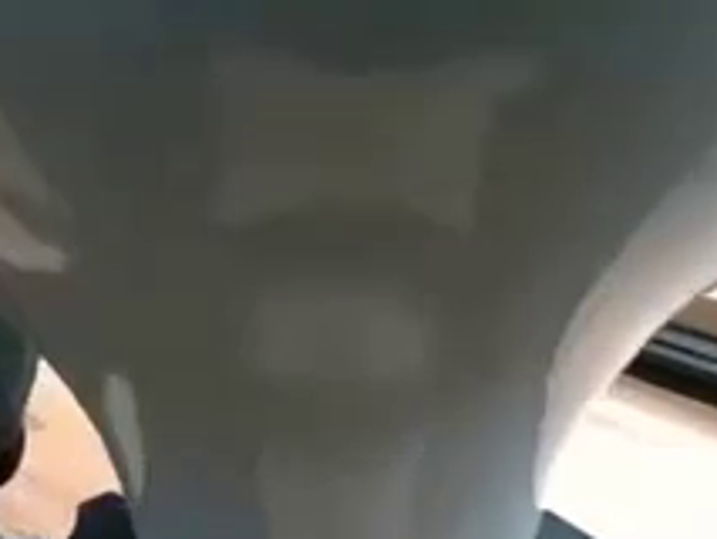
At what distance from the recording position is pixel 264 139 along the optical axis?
5.2 cm

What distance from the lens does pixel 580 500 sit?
49.8cm

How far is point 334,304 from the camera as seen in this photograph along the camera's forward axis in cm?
6.0

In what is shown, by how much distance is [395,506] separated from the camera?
0.238ft

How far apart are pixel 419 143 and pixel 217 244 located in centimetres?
1.2

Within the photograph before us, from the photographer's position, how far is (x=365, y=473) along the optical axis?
0.070 m

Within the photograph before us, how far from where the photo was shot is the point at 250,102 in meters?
0.051

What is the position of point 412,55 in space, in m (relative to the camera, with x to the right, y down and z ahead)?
(0.002, -0.009, 0.050)

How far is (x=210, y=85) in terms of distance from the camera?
50mm

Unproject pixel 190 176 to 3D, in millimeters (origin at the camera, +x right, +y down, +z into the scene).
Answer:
(-8, -5, 54)

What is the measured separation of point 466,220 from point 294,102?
1.1 centimetres

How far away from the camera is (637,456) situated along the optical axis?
1.727 feet

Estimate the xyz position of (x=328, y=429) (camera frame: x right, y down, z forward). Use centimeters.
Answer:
(-0.2, 1.0, 6.7)

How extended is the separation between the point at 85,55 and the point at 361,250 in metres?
0.017

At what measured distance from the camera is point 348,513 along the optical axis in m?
0.072
